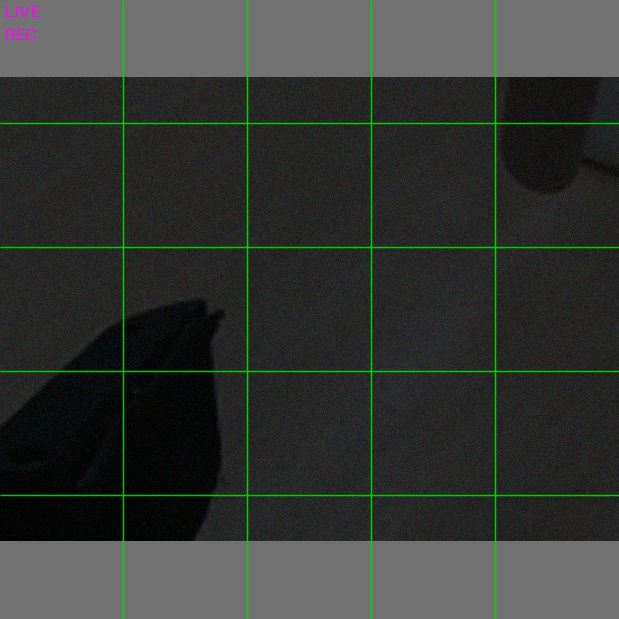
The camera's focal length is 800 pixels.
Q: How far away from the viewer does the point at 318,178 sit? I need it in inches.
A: 7.9 inches
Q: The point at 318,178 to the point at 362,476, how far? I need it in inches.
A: 3.2 inches
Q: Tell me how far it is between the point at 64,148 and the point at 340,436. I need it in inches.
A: 4.3 inches
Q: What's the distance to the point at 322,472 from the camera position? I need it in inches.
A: 6.1 inches
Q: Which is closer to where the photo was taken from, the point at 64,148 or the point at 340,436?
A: the point at 340,436
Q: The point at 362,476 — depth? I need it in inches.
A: 6.0 inches
